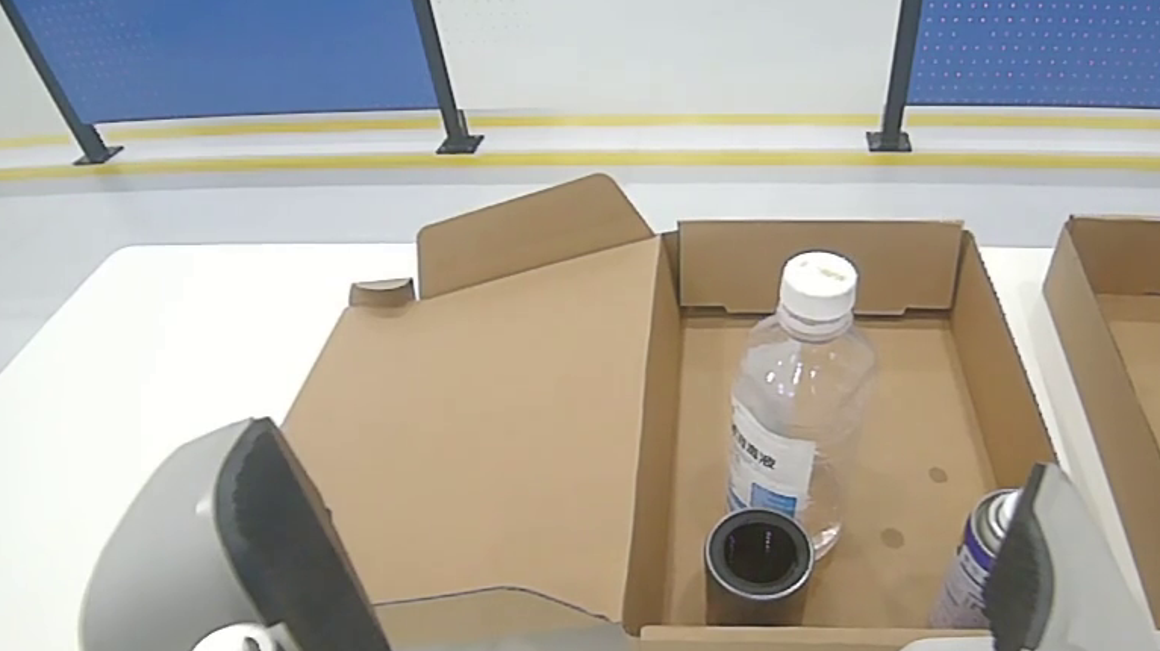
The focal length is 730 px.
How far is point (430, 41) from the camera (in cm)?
230.6
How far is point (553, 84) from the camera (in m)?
2.39
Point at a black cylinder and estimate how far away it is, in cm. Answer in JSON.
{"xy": [756, 566], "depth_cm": 35.1}
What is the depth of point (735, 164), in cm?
229.6
